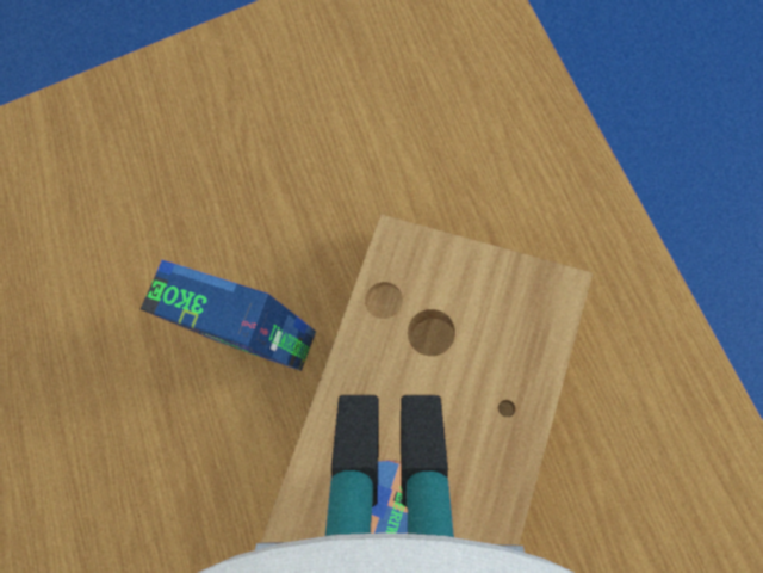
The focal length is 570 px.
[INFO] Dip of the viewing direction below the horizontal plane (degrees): 73
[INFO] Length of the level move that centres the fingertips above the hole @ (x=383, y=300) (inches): 2.9
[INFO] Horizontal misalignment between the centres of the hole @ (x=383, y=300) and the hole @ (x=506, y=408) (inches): 3.5
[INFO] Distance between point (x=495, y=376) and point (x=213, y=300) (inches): 5.8
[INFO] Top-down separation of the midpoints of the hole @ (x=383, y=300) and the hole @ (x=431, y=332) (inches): 1.3
